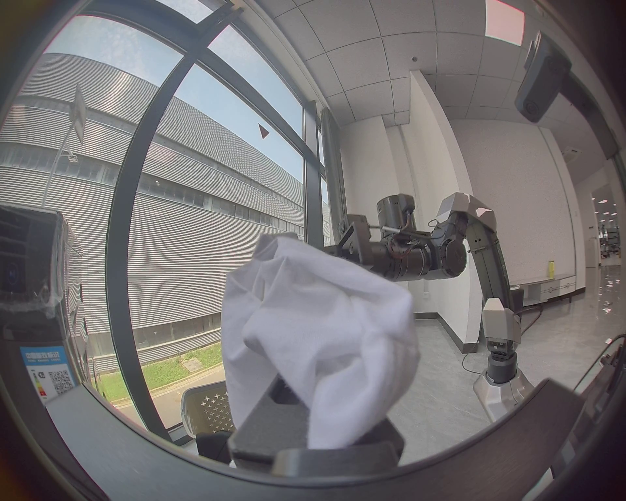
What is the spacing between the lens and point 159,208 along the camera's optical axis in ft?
1.76

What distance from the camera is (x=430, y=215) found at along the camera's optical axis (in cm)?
195.1

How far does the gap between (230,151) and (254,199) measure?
346 mm

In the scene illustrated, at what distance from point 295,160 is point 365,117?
5.141 feet

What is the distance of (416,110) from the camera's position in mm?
1575

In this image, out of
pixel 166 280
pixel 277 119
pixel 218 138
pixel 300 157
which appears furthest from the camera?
pixel 300 157

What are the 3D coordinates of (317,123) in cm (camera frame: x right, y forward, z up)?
(5.9, 191.5, 169.4)

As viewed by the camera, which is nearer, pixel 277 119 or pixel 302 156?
pixel 277 119

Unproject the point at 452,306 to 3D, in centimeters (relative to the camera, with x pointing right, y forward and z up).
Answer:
(144.2, 139.5, -57.9)

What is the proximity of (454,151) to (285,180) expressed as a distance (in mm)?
1545

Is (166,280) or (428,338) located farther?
(428,338)

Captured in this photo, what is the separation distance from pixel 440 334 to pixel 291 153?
242.2 centimetres

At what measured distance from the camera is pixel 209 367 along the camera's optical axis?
1.957ft

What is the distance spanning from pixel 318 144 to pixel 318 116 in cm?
61.3

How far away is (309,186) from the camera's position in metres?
1.73

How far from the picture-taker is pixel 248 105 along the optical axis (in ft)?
3.28

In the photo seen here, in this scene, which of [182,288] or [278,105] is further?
[278,105]

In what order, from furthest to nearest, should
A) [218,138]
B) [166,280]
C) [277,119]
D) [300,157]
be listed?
[300,157] → [277,119] → [218,138] → [166,280]

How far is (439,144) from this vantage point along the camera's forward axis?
4.130 feet

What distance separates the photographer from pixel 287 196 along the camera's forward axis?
142.7 centimetres

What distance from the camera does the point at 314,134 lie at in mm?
1820

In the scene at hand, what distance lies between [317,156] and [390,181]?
973 millimetres

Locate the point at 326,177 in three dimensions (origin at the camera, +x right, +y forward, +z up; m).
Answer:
(0.167, 1.969, 0.896)
